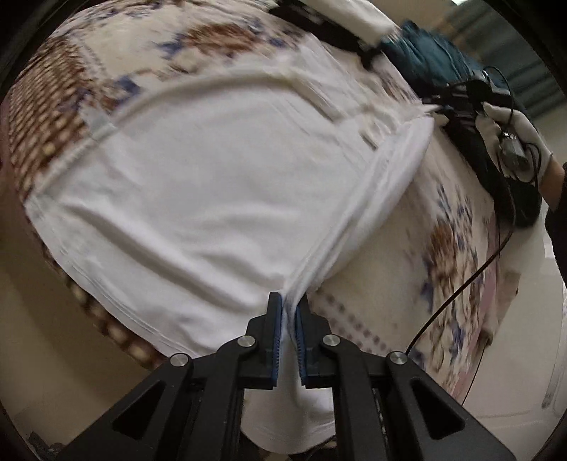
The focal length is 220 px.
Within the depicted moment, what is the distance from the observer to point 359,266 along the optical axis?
24.0 centimetres

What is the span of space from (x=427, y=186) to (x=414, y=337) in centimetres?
26.7

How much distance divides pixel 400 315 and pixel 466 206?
1.253 ft

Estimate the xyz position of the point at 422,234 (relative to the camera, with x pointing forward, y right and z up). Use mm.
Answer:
(302, 219, 9)

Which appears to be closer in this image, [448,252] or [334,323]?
[334,323]

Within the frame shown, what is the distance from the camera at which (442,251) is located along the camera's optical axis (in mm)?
320

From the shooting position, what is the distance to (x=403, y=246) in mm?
276

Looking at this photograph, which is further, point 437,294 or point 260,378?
point 437,294

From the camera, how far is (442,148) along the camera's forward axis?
0.413 m

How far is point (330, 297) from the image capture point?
21.9 centimetres

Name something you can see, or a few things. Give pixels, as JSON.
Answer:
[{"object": "white shirt", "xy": [213, 184]}]

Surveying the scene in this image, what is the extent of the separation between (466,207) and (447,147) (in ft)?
0.546

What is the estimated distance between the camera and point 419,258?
0.288m

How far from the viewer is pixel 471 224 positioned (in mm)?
402

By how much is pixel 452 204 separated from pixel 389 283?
0.957 feet

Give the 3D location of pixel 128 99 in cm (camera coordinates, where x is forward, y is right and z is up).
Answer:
(17.0, -19.2, 17.1)

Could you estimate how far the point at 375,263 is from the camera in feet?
0.822

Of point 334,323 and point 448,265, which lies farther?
point 448,265
